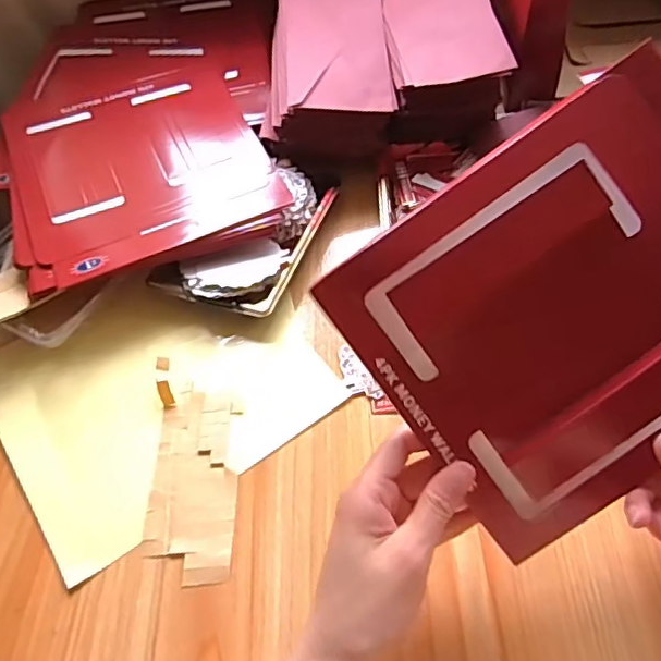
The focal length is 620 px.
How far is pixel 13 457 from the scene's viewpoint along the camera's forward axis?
0.470 m

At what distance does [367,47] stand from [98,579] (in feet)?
1.603

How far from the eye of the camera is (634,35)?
0.709 meters

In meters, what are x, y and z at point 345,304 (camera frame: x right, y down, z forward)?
(0.010, -0.014, 0.324)

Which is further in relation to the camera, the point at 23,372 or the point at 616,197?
the point at 23,372

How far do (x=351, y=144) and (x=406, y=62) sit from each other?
0.287 ft

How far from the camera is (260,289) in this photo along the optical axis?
1.655ft

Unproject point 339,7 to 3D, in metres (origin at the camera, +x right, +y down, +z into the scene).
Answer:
(0.012, -0.314, 0.602)

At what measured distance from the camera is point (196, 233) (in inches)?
20.70

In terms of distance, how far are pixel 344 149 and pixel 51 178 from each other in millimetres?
258

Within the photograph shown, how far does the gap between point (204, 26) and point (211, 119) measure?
0.175 meters

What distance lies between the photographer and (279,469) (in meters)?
0.438

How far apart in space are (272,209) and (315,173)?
68 millimetres

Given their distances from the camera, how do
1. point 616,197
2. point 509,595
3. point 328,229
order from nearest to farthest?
point 616,197
point 509,595
point 328,229

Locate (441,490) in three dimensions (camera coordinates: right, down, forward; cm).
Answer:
(6.1, 8.5, 32.6)

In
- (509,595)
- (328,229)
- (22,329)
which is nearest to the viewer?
(509,595)

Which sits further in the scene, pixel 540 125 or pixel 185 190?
pixel 185 190

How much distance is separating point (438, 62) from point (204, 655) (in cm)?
48.9

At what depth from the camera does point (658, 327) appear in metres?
0.323

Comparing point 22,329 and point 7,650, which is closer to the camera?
point 7,650

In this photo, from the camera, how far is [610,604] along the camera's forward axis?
0.357 metres

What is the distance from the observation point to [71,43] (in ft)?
2.336

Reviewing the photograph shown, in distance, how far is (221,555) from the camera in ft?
1.341
